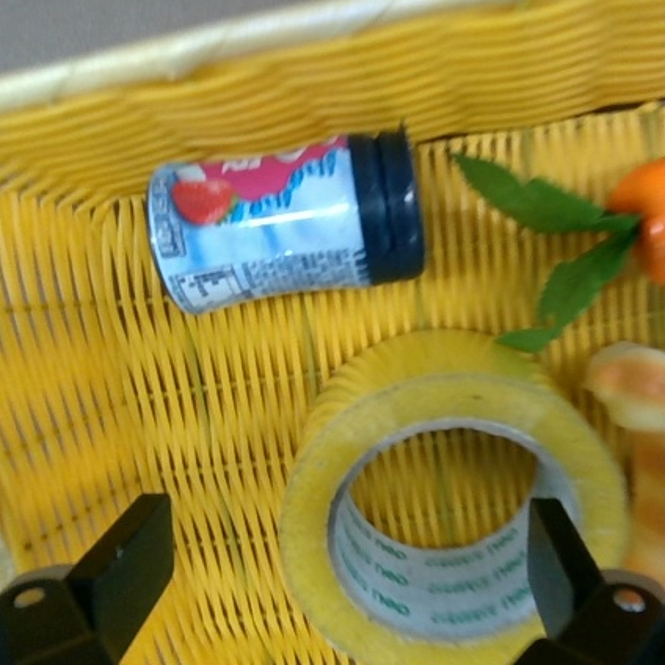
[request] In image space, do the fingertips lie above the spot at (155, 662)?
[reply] Yes.
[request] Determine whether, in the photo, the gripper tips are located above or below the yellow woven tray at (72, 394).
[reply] Below.
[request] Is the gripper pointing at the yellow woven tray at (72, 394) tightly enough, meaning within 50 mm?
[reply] No.
